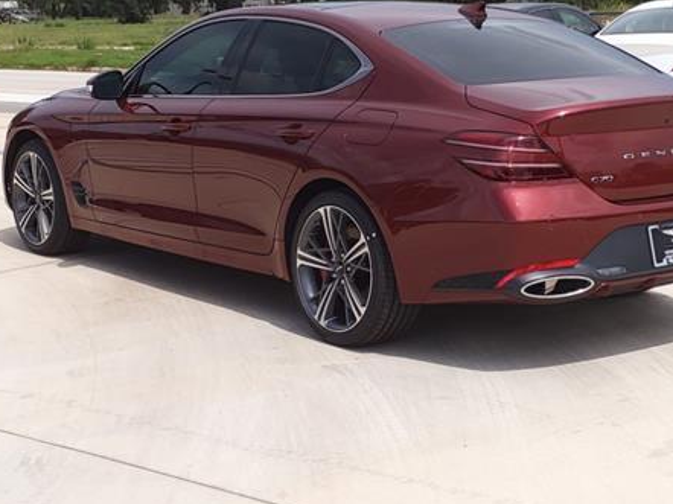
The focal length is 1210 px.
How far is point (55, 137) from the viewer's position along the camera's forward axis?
7667 mm

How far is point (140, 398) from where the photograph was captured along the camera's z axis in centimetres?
515

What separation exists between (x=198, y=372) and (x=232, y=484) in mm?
1328

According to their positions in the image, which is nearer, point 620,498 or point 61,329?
point 620,498

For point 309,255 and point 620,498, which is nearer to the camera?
point 620,498

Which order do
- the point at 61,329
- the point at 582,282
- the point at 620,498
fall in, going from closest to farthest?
the point at 620,498 < the point at 582,282 < the point at 61,329

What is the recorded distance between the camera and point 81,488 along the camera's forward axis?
4239mm

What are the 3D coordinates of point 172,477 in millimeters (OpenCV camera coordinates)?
(-570, 785, 4280)

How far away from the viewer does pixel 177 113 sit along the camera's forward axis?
6616 mm

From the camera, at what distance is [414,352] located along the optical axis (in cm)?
560

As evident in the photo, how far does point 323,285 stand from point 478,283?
0.99 meters

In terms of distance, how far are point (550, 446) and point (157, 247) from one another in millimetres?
3207

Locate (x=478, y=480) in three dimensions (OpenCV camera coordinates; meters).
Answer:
(0.48, 0.77, 4.10)

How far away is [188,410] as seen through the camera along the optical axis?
4960 millimetres

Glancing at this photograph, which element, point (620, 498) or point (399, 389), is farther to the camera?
point (399, 389)

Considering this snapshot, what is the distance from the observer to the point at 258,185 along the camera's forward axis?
602cm

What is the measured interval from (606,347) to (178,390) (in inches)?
76.2

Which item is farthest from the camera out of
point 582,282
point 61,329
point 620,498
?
point 61,329

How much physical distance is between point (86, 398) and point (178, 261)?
2777 millimetres

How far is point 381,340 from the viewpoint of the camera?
5.61 metres

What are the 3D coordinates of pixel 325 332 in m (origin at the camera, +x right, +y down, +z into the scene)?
(-0.05, 0.38, 5.76)

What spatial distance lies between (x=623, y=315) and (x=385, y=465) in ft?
7.37

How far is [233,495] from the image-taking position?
4091 millimetres
